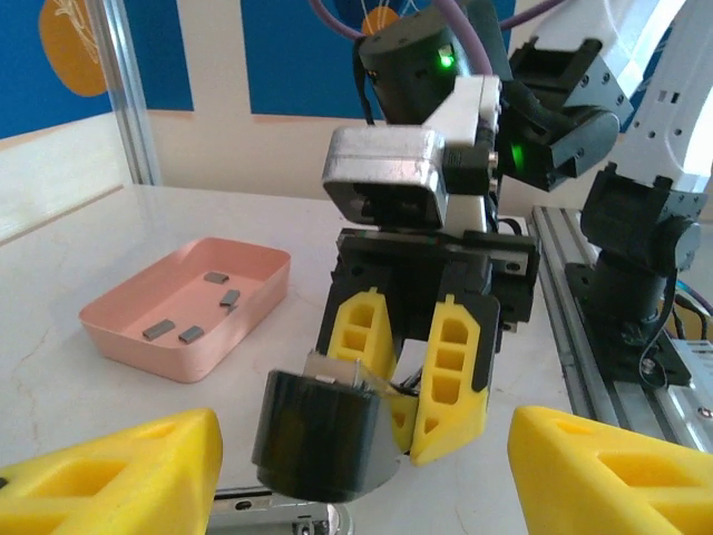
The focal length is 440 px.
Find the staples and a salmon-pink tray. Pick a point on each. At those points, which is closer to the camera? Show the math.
Staples: at (231, 297), depth ≈ 47.0 cm
Salmon-pink tray: at (223, 346), depth ≈ 38.4 cm
Compare the depths: 38.4 < 47.0
Closer to the camera: salmon-pink tray
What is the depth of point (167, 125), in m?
0.81
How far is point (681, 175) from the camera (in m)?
0.34
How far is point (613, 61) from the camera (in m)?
0.26
